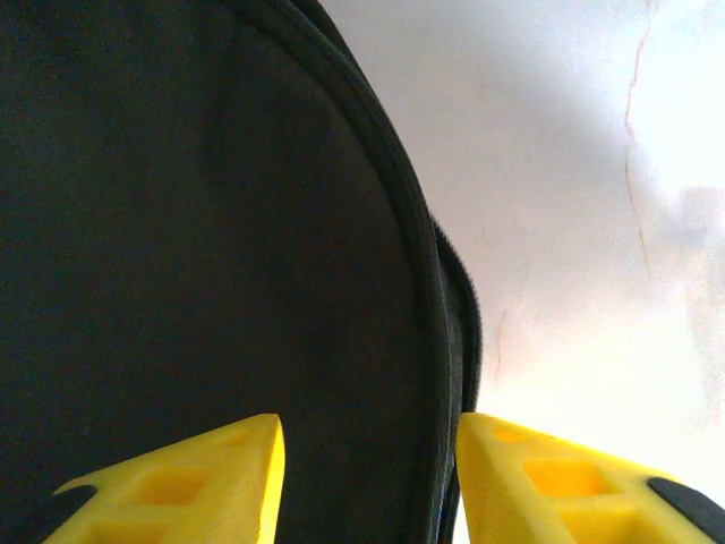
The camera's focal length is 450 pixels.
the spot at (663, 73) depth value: 254 millimetres.
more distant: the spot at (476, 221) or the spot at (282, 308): The spot at (476, 221).
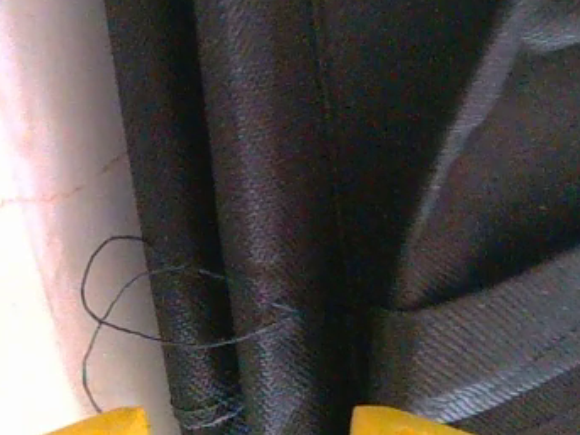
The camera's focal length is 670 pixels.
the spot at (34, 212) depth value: 123 millimetres.
